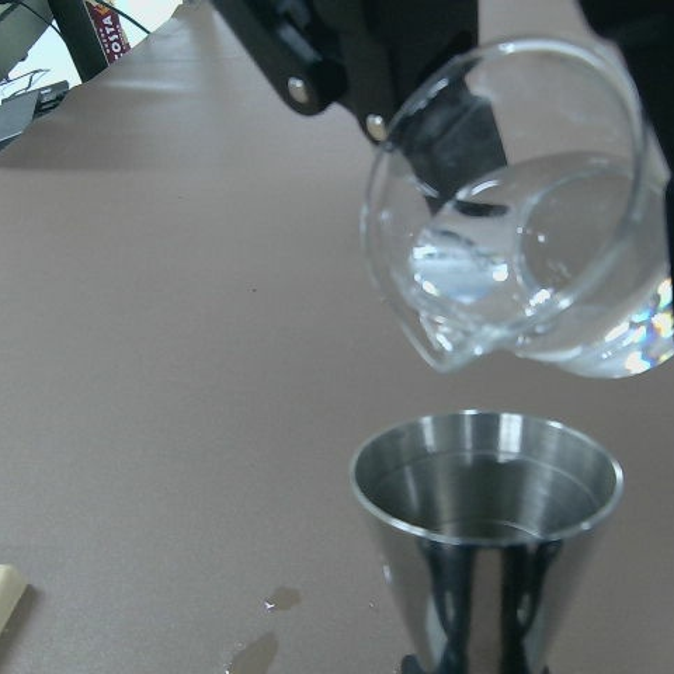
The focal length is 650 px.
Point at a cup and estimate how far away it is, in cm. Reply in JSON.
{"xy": [486, 504], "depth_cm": 13.1}
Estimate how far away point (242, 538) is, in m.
0.312
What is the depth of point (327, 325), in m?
0.427
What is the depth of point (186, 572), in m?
0.300
